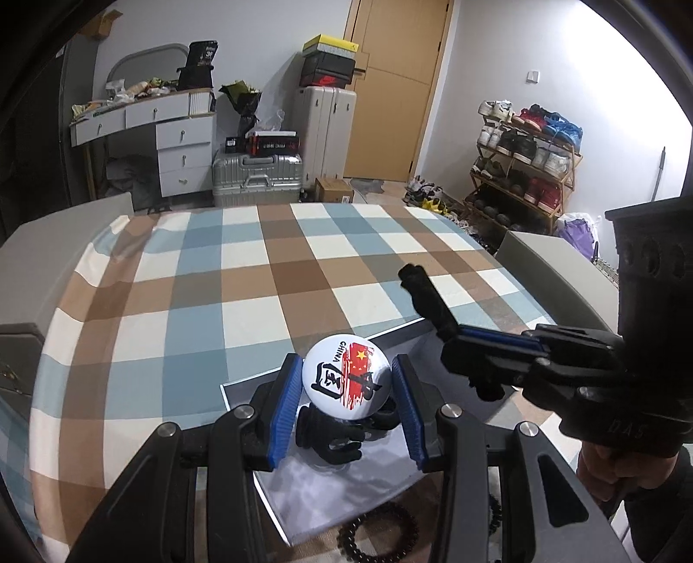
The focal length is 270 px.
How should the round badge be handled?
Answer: Grip it gently by its rim so its printed face doesn't get scratched.
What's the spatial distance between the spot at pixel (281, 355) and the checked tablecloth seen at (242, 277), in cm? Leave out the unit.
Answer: 12.5
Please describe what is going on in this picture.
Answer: A gripper with blue-edged fingers holds a round printed badge above a shallow tray on a checked cloth, while a hand holds a second black device at the right of a cluttered room.
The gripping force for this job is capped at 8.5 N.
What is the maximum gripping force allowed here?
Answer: The maximum gripping force allowed is 8.5 N.
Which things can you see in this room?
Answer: I can see a checked cloth, a shallow tray, a round badge, beaded bracelets, a shoe rack, suitcases, a white desk with drawers and a wooden door.
